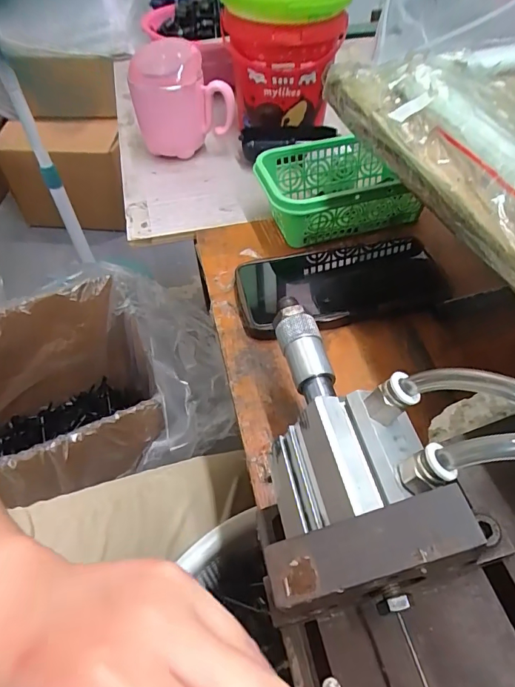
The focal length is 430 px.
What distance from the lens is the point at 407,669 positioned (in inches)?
6.90

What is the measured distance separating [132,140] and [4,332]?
41.8 cm

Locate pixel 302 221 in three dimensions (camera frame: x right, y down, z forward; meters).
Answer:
(0.038, -0.103, 0.357)

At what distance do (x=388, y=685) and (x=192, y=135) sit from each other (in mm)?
555

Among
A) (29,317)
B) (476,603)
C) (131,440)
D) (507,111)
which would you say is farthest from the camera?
(29,317)

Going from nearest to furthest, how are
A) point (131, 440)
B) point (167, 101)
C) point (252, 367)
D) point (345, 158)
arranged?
1. point (252, 367)
2. point (345, 158)
3. point (167, 101)
4. point (131, 440)

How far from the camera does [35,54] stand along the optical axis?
111.6 cm

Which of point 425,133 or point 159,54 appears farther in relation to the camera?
point 159,54

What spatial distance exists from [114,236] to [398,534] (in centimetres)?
152.7

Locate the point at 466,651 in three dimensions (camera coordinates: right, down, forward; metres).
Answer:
(0.084, 0.123, 0.172)

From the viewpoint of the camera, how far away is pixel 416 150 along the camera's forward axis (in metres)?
0.235

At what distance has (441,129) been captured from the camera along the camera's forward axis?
0.231m

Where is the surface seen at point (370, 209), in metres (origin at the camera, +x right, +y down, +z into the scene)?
(0.099, -0.118, 0.370)

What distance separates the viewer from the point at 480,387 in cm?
15.3

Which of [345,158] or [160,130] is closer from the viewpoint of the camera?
[345,158]

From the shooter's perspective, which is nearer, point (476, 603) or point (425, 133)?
point (476, 603)

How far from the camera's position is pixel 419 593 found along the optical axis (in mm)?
186

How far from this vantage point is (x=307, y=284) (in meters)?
0.412

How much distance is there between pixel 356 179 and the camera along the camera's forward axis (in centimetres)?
43.2

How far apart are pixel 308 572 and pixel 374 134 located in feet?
0.796

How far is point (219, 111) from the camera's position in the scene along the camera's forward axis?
554 millimetres

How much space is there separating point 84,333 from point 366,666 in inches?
28.36
